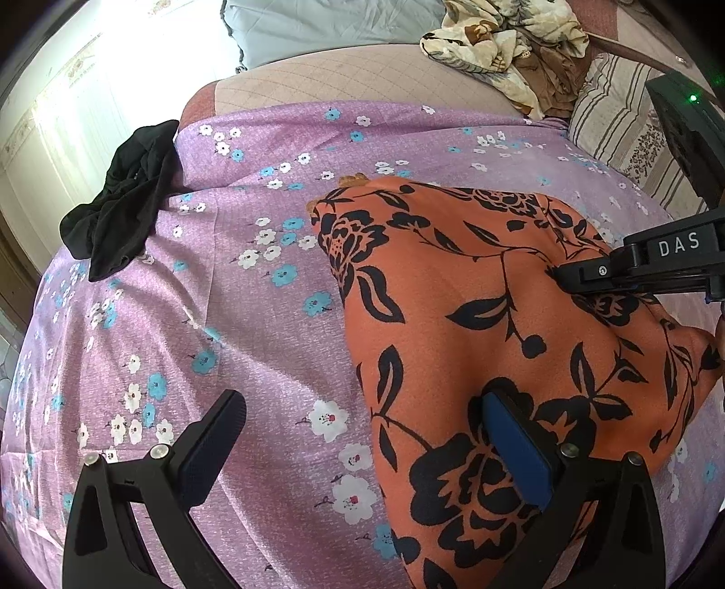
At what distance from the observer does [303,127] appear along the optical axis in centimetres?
37.7

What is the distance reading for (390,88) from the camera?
0.371 m

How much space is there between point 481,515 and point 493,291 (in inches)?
3.76

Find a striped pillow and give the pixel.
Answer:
(621, 118)

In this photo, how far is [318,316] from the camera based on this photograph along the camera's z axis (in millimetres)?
197

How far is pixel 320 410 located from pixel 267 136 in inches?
16.95

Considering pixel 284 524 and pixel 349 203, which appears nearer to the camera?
pixel 284 524

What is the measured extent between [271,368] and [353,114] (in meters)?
0.414

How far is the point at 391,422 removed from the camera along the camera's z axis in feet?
0.327

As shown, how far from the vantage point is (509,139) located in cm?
39.5

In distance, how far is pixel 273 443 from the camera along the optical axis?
0.142 metres

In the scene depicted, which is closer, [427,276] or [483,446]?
[483,446]

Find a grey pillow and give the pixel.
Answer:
[316,27]

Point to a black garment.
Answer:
(122, 212)

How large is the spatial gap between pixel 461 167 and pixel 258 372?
34.8 centimetres

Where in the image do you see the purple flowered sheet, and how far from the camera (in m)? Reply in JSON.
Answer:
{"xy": [226, 317], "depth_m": 0.205}

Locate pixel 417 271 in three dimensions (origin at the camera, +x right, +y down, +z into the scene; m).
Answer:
(0.026, -0.018, 0.124)

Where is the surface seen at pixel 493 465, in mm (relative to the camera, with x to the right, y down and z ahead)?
(49, 57, 84)

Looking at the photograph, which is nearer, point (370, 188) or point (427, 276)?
point (427, 276)

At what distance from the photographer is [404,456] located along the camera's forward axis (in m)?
0.091

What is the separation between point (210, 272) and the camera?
245 millimetres
